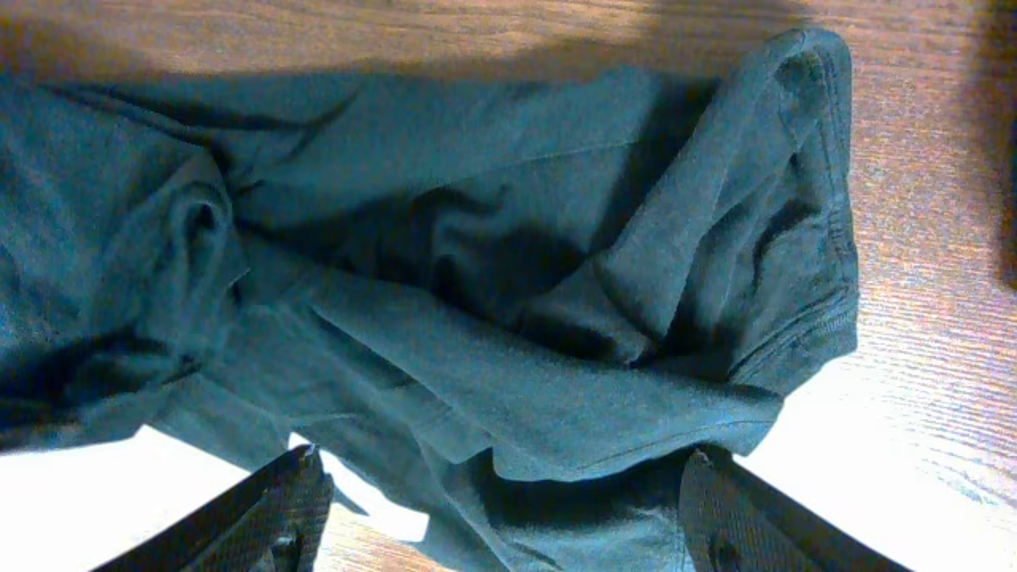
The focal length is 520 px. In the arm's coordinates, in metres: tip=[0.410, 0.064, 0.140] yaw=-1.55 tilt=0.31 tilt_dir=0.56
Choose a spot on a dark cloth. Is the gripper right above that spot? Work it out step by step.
Dark cloth: pixel (502, 283)
Spot straight below the gripper: (547, 339)
Offset right in the image ≈ -0.021 m
Offset up in the image ≈ 0.016 m
Image right, in the arm's axes = (cos(yaw), sin(yaw)) = (cos(-1.55), sin(-1.55)) = (0.021, -1.000)
Image up, in the arm's axes = (-sin(yaw), cos(yaw)) = (1.000, 0.021)
Move = offset right * image right + offset up * image up = -0.021 * (0.021, -1.000) + 0.016 * (1.000, 0.021) = (0.016, 0.021) m
New position = tip + move = (0.410, 0.064) + (0.016, 0.021) = (0.426, 0.085) m
Length of the move = sqrt(0.016^2 + 0.021^2) = 0.026 m
Lined up (within 0.02 m)? 0.026 >= 0.02, so no
